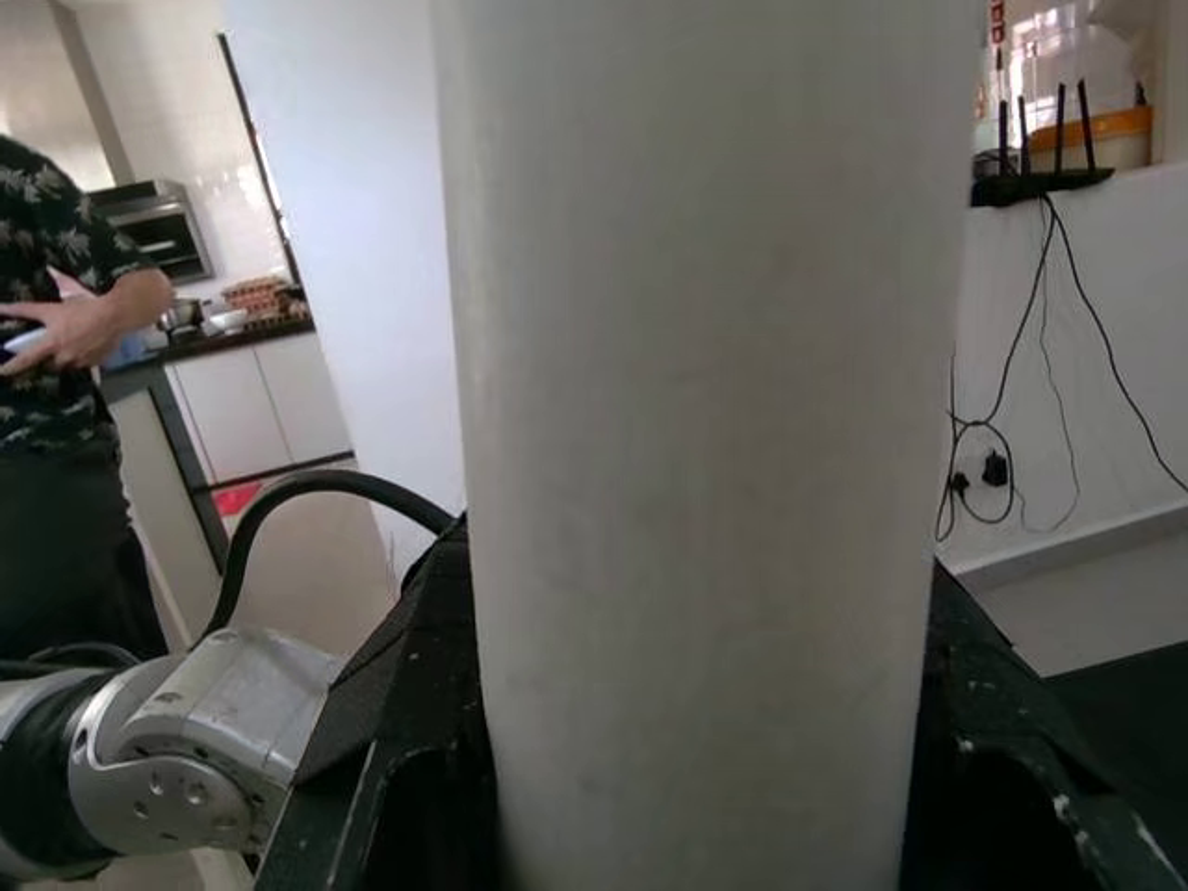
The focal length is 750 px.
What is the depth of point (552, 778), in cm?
5.8
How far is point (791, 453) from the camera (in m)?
0.054
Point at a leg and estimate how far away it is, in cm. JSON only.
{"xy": [706, 427], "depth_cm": 5.4}
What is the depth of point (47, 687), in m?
0.250
